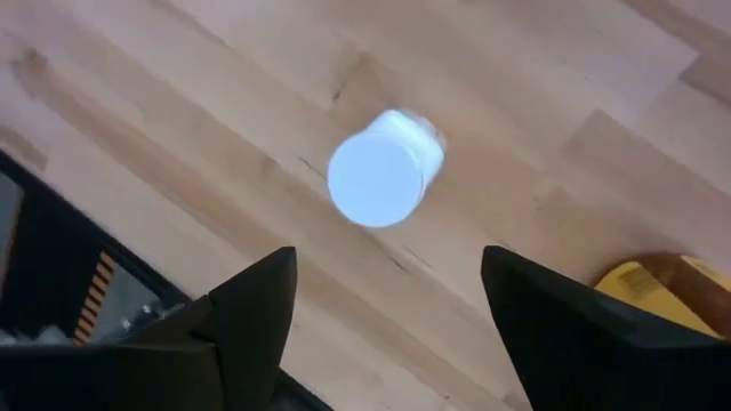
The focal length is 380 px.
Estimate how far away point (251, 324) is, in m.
0.07
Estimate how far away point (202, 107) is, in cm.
25.8
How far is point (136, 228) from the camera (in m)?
0.30
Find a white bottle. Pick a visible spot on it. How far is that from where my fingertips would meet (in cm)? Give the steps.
Where the fingertips would meet: at (399, 269), depth ≈ 10.9 cm
White bottle: at (386, 160), depth ≈ 14.7 cm
Ahead = object depth - fingertip depth = 14.7 - 10.9 = 3.8 cm
Right of the fingertips ≈ -0.1 cm
Down from the fingertips ≈ -3.6 cm
Distance = sqrt(ahead^2 + right^2 + down^2) = sqrt(3.8^2 + (-0.1)^2 + (-3.6)^2) = 5.2 cm
